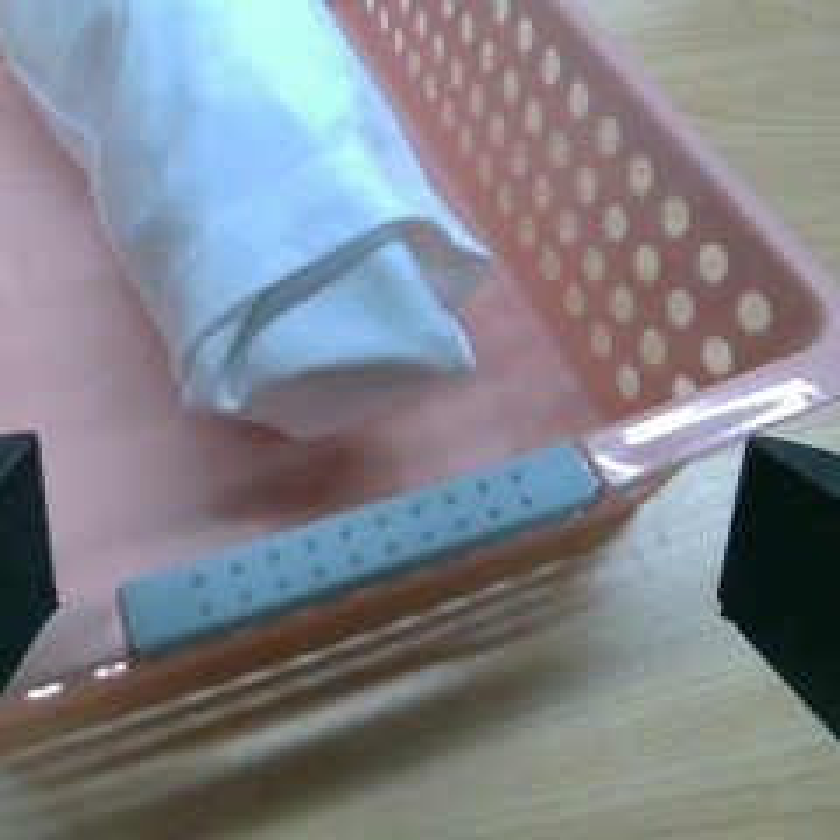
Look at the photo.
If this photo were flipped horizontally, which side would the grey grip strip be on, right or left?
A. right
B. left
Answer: A
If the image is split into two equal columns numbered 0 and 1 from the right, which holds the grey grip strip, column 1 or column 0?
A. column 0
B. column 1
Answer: B
